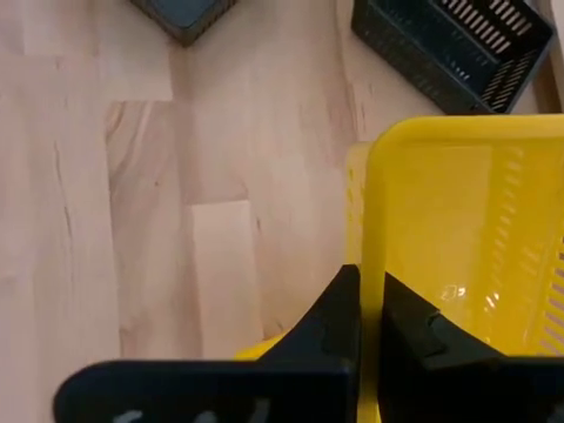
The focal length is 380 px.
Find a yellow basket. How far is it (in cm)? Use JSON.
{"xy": [532, 215], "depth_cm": 15.0}
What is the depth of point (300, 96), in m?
0.303
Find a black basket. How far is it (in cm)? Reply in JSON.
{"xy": [464, 46], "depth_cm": 35.4}
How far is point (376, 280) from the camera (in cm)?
7.6
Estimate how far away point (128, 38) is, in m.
0.272
